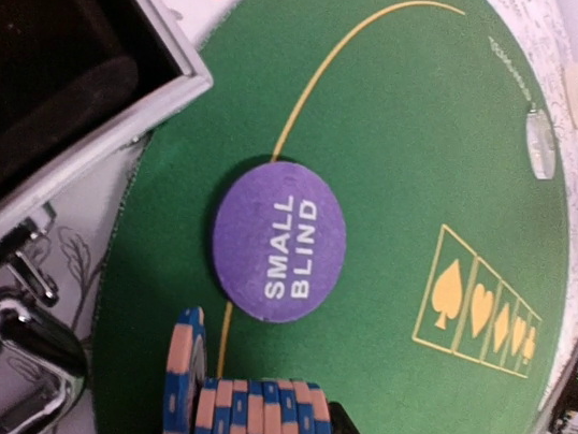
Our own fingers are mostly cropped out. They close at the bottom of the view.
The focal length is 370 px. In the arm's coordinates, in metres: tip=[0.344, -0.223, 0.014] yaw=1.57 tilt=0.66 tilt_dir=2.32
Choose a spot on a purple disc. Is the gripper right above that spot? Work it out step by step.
Purple disc: at (279, 230)
Going straight down, the gripper lands at: (237, 404)
Error right in the image ≈ 0.012 m
Error up in the image ≈ 0.053 m
Image right, in the arm's axes = (cos(yaw), sin(yaw)) = (cos(1.57), sin(1.57)) = (0.001, 1.000)
Image up, in the arm's axes = (-sin(yaw), cos(yaw)) = (-1.000, 0.001)
Move = error right × image right + error up × image up = 0.012 × (0.001, 1.000) + 0.053 × (-1.000, 0.001) = (-0.053, 0.012) m
New position = tip + move = (0.344, -0.223) + (-0.053, 0.012) = (0.291, -0.211) m
Distance to move = √((-0.053)² + 0.012²) = 0.054 m
Lined up (within 0.02 m)? 0.054 ≥ 0.02, so no
